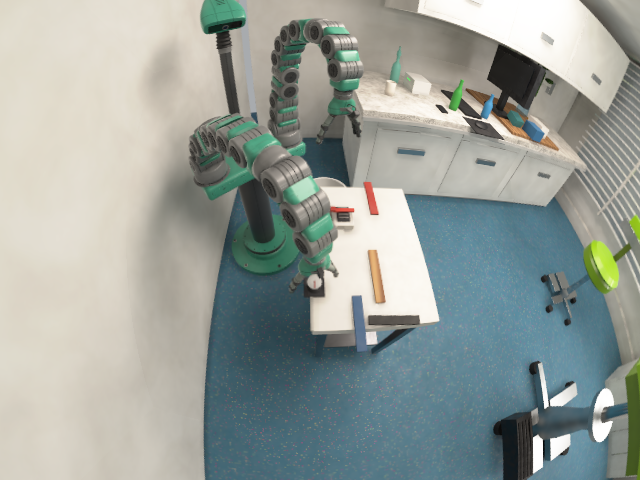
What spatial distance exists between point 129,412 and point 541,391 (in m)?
2.520

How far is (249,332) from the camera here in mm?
1483

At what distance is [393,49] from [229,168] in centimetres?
207.5

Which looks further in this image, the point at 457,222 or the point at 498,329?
the point at 457,222

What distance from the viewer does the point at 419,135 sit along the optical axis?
66.40 inches

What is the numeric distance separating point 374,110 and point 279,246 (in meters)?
1.138

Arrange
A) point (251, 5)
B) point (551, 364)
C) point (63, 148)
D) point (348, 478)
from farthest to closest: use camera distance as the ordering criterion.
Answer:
point (251, 5) > point (551, 364) > point (348, 478) > point (63, 148)

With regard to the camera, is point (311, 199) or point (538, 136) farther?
point (538, 136)

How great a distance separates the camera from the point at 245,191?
130.0 centimetres

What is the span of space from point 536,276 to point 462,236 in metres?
0.959

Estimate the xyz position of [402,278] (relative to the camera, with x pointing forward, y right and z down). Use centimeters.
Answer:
(85.0, 29.8, 13.9)

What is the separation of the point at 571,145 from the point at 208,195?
14.924ft

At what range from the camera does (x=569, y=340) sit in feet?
4.437

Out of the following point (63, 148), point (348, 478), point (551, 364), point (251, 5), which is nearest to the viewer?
point (63, 148)

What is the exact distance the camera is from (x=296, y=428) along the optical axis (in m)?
1.148

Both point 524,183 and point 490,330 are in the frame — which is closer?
point 490,330

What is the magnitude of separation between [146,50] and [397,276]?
136.1cm

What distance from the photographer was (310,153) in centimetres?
257.0

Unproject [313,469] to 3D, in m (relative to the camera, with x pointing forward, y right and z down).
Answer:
(0.993, -0.038, 1.332)

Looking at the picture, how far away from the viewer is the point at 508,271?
5.890ft

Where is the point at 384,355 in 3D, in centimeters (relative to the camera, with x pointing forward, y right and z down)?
(142.5, 41.3, 73.9)

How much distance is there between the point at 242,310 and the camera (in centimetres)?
156.7

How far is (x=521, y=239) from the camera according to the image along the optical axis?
2.018m
